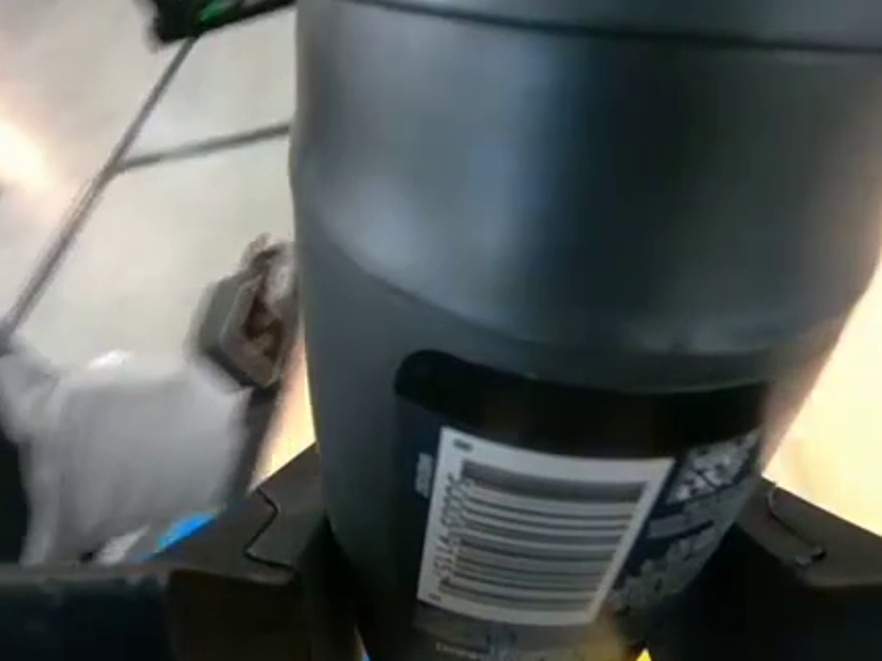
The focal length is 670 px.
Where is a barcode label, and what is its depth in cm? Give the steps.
Pixel: (535, 512)
Opposite edges: (427, 518), (630, 547)
Size in the image = sqrt((630 - 427)^2 + (547 - 518)^2) = 205 px
Physical size: about 1.8 cm
Distance from the camera = focal length * physical size / size in the image = 670 * 1.8 / 205 = 5.9 cm
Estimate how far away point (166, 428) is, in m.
0.732
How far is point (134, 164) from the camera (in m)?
2.403
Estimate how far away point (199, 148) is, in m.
2.311
